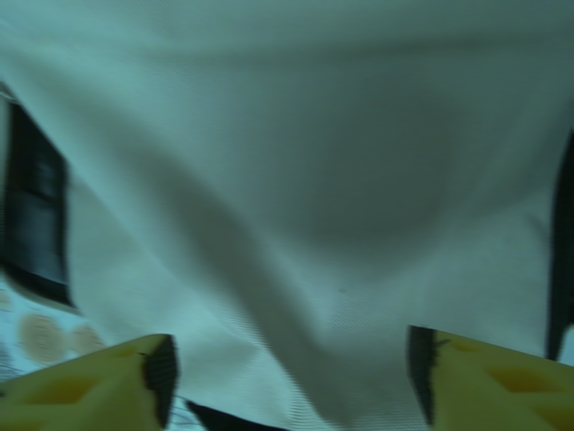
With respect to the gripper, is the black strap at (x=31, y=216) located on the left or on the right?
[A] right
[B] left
[B] left
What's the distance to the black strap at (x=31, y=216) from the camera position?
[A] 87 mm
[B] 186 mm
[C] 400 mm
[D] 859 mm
[B] 186 mm
